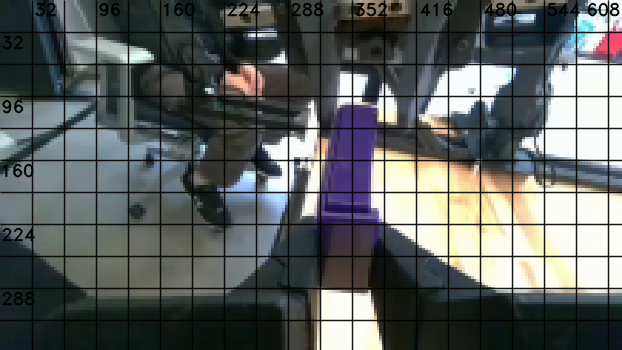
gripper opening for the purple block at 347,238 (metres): 0.013
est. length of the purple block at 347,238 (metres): 0.066
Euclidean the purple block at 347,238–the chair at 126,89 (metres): 1.166
